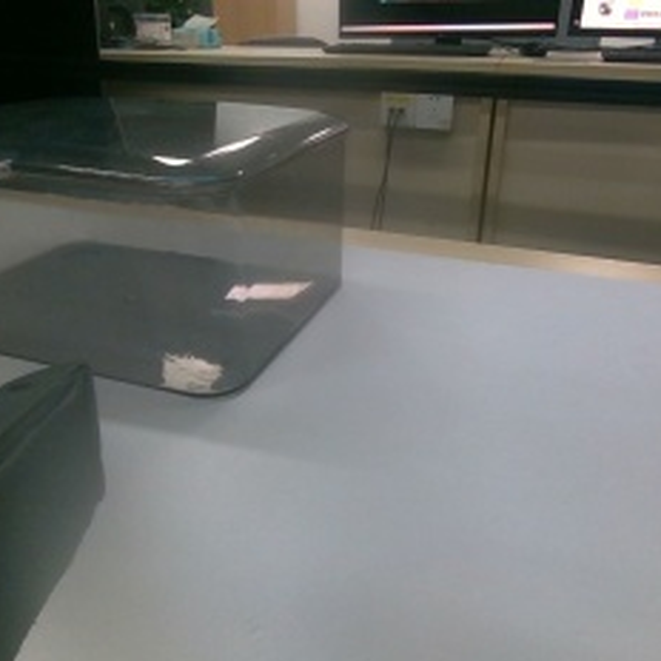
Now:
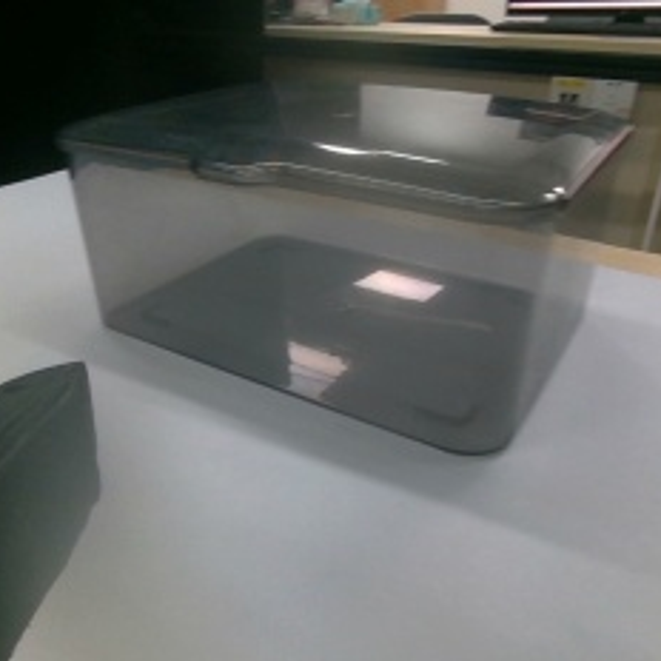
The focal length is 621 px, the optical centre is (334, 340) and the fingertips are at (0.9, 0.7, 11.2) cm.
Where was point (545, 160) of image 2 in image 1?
[245, 150]
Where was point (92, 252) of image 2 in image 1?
out of view
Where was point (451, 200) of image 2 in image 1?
[150, 182]
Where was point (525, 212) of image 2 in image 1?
[211, 188]
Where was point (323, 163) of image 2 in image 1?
[52, 160]
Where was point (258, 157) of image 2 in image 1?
out of view
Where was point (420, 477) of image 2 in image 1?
[165, 418]
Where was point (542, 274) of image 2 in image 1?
[244, 246]
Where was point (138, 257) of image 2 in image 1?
out of view
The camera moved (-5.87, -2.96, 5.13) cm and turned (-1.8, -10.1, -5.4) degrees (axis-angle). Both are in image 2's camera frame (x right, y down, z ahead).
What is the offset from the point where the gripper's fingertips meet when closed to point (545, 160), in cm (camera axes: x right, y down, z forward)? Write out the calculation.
Match in image 1: (245, 150)
Lens distortion: small
Without the rotation = (245, 150) rotated by (1.8, 10.1, 5.4) degrees = (374, 127)
Parallax in x = 374 − 545 = -171 px
Pixels from centre = 374 − 334 = 40 px
Depth = (focal length × move right − pixels from centre × move ahead) / parallax = (621 × (-5.87) − 40 × 5.13) / (-171) = (-3645.27 − 205.2) / (-171) = -3850.47 / (-171) = 22.5 cm
Right of the camera = (x − centre x) × depth / focal length = (545 − 334) × 22.5 / 621 = 7.6 cm
Down from the camera = (y − centre y) × depth / focal length = (160 − 340) × 22.5 / 621 = -6.5 cm
Offset = (right, down, depth) − fingertips = (7.6, -6.5, 22.5) − (0.9, 0.7, 11.2) = (6.7, -7.2, 11.3) cm
Would the fingertips close on that exact spot? no
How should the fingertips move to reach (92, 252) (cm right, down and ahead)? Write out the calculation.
Match in image 1: out of view, so can't triangulate
Depth by eye ≈ 30.7 cm
Right of the camera = (x − centre x) × depth / focal length = (92 − 334) × 30.7 / 621 = -12.0 cm
Down from the camera = (y − centre y) × depth / focal length = (252 − 340) × 30.7 / 621 = -4.4 cm
Offset = (right, down, depth) − fingertips = (-12.0, -4.4, 30.7) − (0.9, 0.7, 11.2) = (-12.9, -5.1, 19.5) cm
Would the fingertips close on that exact spot? no
